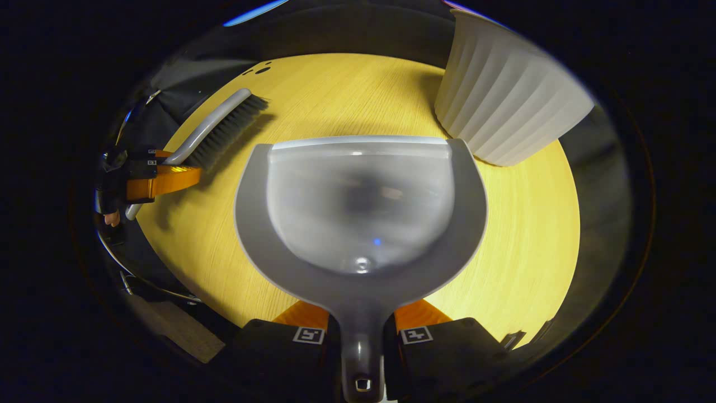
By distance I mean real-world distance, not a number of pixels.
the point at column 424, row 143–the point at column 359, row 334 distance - 18.3 centimetres
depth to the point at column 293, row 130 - 21.9 centimetres
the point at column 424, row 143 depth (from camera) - 15.6 centimetres
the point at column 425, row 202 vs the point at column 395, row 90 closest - The point at column 425, row 202
